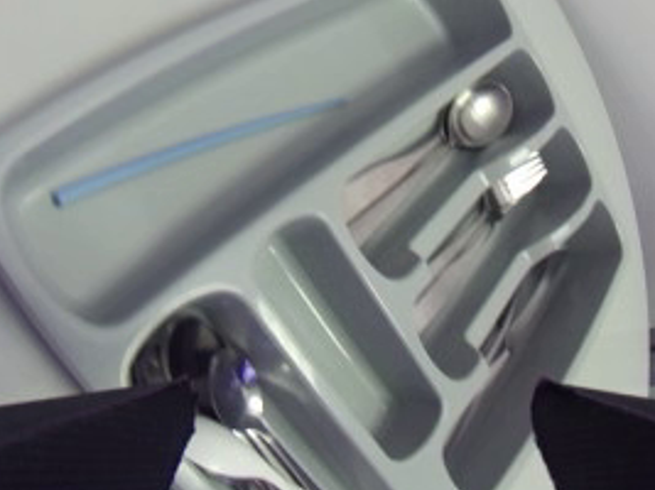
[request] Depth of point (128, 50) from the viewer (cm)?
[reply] About 24.5cm.
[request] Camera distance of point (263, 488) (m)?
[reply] Roughly 0.230m from the viewpoint.
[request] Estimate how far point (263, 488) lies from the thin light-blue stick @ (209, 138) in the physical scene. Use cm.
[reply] About 16.4cm apart.
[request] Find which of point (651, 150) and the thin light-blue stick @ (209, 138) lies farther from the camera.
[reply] Looks like point (651, 150).
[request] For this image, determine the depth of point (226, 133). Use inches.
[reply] Its depth is about 10.6in.
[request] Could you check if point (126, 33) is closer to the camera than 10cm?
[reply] no
